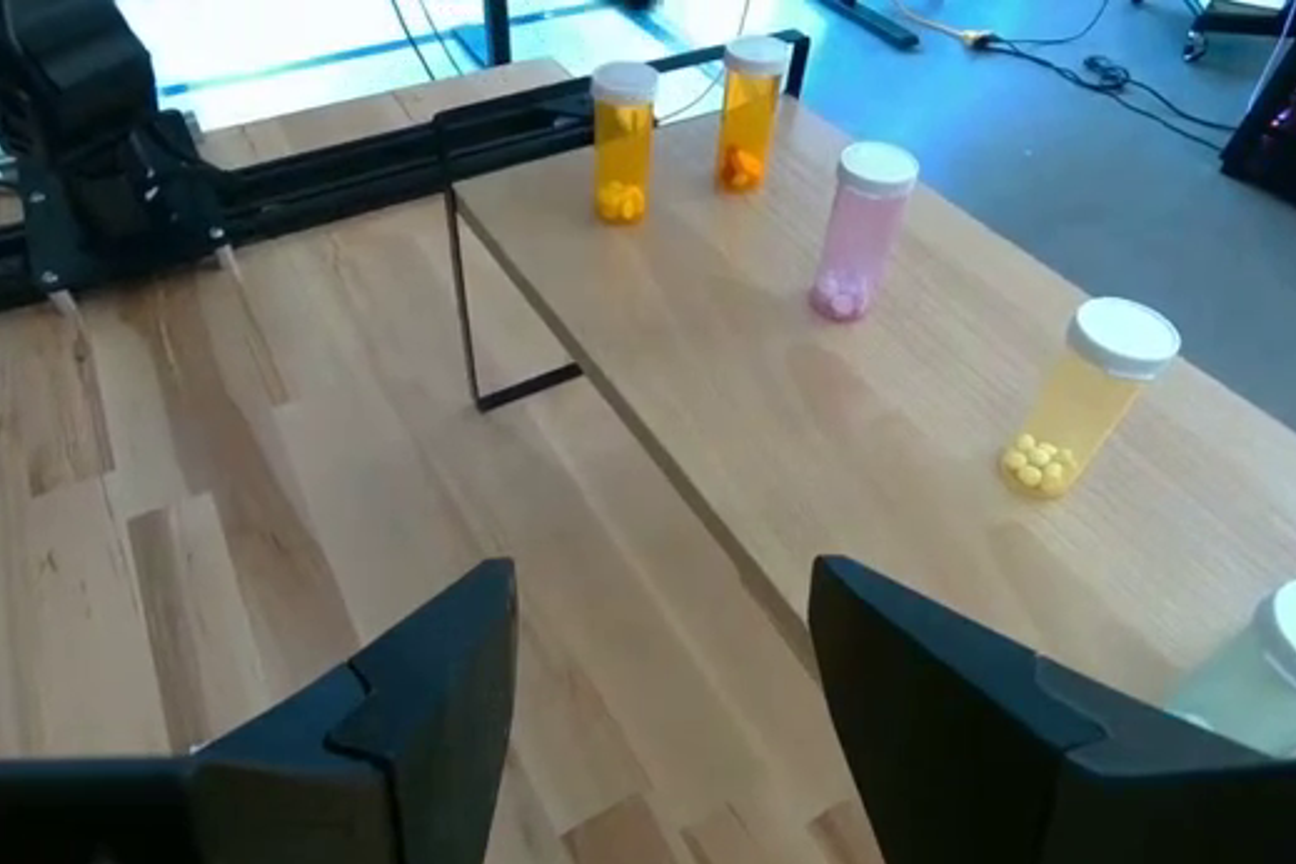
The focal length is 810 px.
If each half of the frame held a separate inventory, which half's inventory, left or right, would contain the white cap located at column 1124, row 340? right
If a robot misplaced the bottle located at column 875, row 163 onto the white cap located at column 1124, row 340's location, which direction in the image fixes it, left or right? left
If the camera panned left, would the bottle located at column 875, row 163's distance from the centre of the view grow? yes
